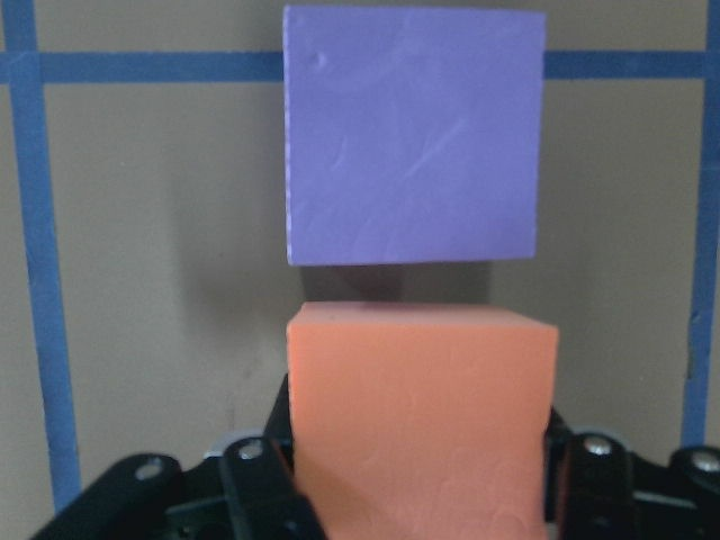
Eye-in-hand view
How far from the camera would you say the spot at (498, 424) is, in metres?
0.120 m
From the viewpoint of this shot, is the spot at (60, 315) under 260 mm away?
yes
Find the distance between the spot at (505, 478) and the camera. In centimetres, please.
12.0 cm
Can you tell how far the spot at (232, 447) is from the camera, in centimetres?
10.7 cm
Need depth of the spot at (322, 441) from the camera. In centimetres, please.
11.8 cm
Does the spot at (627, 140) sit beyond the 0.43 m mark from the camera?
no
